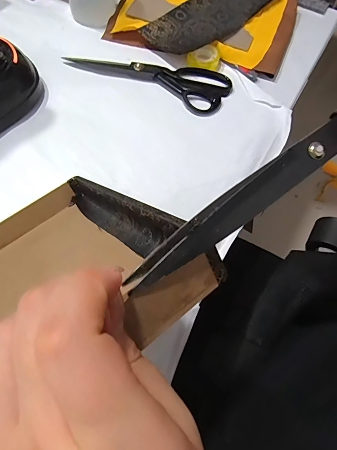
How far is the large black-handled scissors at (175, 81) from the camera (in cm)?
48.0
